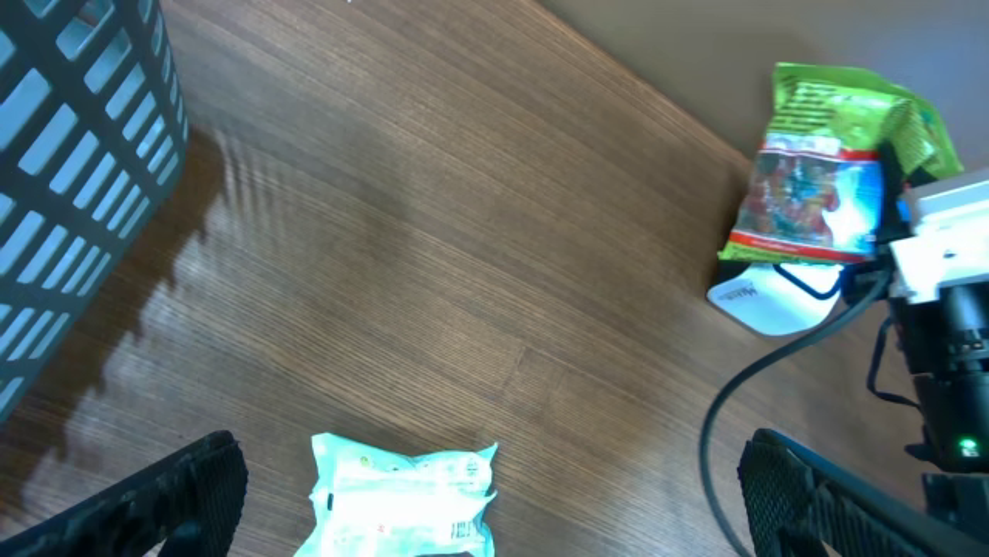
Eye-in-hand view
(1) State the up/down offset of the packet at x=842, y=110 from the gripper's pointing line in the gripper's own frame. Answer in cm.
Solution: up by 2.8 centimetres
(2) Advance the TCP 55 centimetres along its approach direction: would it remain short of the packet at x=842, y=110? Write 1 for yes and 0 for no.
Solution: 0
(3) Give the horizontal offset in the image from the fingertips to the packet at x=842, y=110. Answer in cm.
Solution: right by 23.1 centimetres
